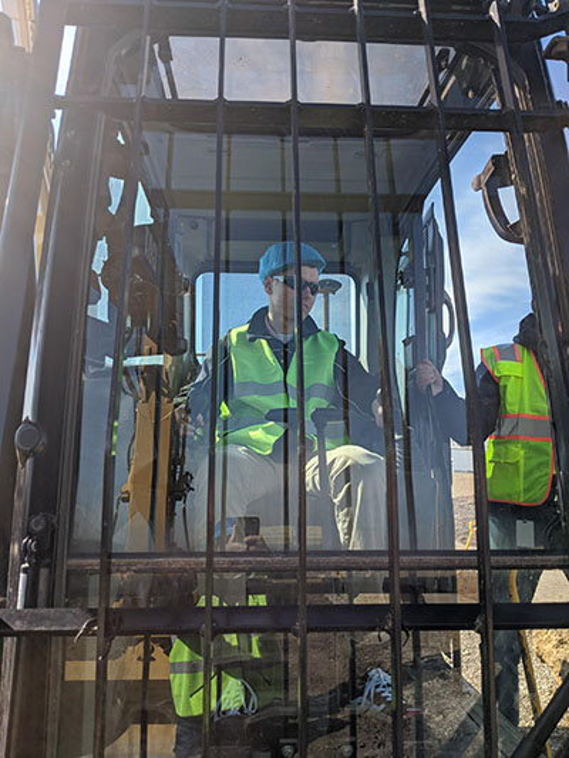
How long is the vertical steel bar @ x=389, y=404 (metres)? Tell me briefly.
The estimated length of the vertical steel bar @ x=389, y=404 is 1.92 m.
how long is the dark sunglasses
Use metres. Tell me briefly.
The maximum extent of the dark sunglasses is roughly 0.18 m.
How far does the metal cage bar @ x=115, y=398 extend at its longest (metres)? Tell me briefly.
The maximum extent of the metal cage bar @ x=115, y=398 is roughly 1.87 m.
